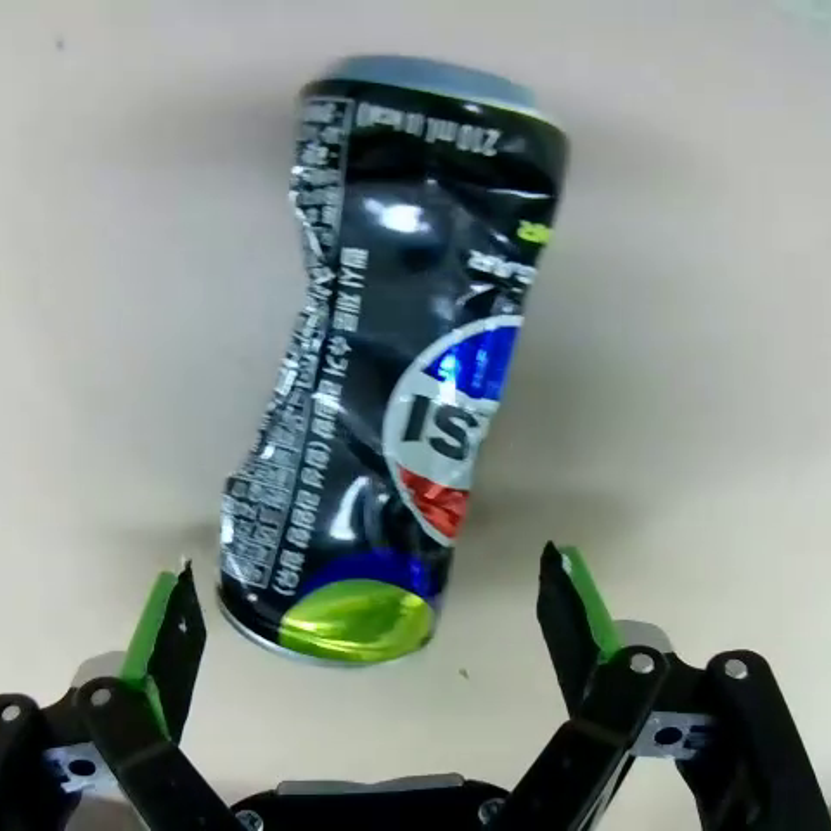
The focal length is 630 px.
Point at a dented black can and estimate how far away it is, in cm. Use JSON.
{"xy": [426, 172], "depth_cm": 9.5}
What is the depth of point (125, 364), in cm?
15.0
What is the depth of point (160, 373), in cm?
15.0
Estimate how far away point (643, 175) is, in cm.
12.9
